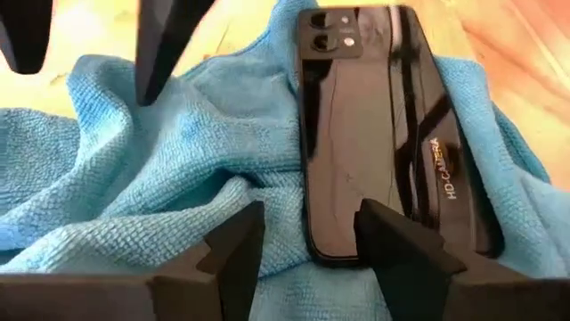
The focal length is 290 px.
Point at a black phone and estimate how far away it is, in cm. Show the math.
Location: (383, 134)
Edges: (300, 139), (462, 128)
Size in the image = √((462 - 300)² + (139 - 128)²) = 162 px
True size ≈ 7.3 cm
Distance = focal length · true size / size in the image = 290 · 7.3 / 162 = 13.1 cm
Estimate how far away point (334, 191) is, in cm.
11.7
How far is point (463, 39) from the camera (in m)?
0.20
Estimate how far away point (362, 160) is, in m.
0.12
